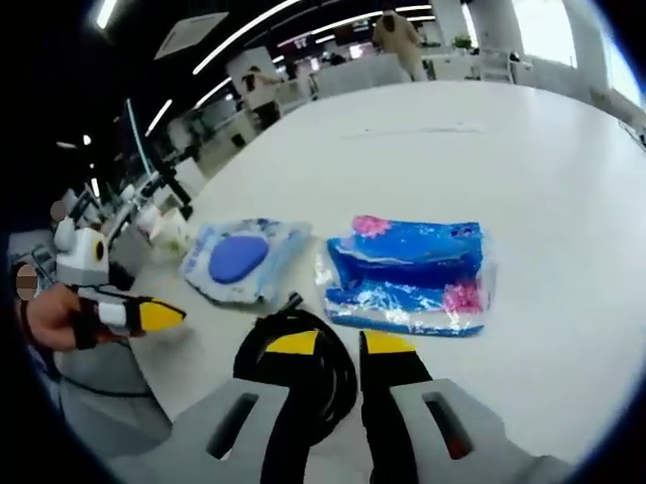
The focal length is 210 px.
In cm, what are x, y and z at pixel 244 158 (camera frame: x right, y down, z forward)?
(-28.5, -25.0, 61.7)

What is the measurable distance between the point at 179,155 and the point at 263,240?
499.6 centimetres

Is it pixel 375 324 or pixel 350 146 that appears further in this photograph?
pixel 350 146

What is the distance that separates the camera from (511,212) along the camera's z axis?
0.167 meters

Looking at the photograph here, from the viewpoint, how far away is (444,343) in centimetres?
12.3

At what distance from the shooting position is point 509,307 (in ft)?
0.381

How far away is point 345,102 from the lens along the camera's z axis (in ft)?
2.338

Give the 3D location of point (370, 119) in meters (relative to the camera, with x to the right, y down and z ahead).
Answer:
(0.092, -0.287, 0.465)

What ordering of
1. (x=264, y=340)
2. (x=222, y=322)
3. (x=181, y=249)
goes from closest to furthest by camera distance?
1. (x=264, y=340)
2. (x=222, y=322)
3. (x=181, y=249)

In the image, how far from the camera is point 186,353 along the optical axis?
0.185m

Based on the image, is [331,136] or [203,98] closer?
[331,136]

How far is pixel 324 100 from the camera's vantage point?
2.959 ft

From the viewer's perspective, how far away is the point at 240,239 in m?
0.275

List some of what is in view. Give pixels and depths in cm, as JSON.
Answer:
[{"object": "tissue pack", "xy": [409, 272], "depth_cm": 15.3}]

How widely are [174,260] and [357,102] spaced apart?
2.391 feet

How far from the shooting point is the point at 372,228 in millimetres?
214

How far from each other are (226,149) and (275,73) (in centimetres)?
193.4

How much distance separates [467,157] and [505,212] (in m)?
0.118
